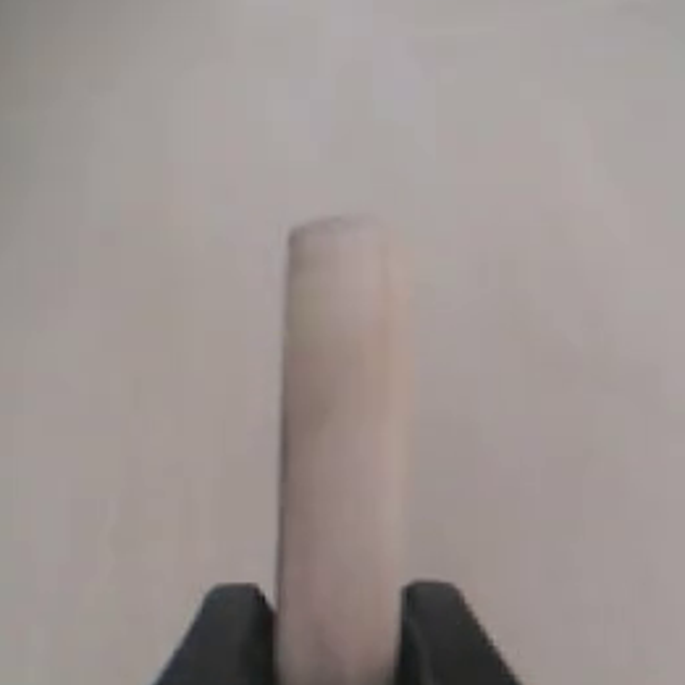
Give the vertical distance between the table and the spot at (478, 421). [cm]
Its height is 0.0 cm.
